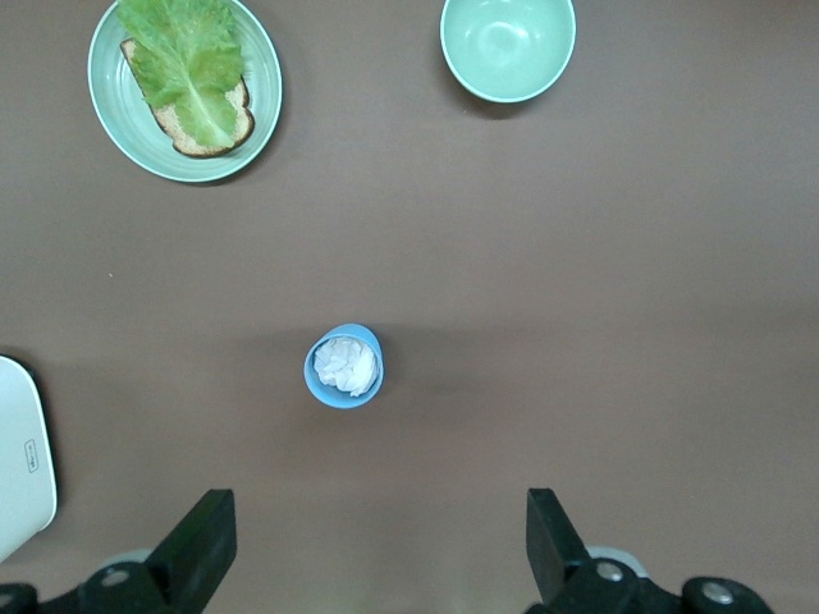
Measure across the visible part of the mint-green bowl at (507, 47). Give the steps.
Actual size ≈ 13.0 cm
Edge pixels: (443, 51), (571, 51)
Size in pixels = 571 − 443 = 128 px
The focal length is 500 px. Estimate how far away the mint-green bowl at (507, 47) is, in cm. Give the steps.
Distance = focal length × actual size / size in pixels = 500 × 13.0 / 128 = 50.8 cm
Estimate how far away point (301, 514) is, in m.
0.64
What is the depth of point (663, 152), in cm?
56.5
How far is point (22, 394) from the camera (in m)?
0.57
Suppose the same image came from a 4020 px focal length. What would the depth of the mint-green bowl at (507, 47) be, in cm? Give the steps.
Distance = focal length × actual size / size in pixels = 4020 × 13.0 / 128 = 408.3 cm
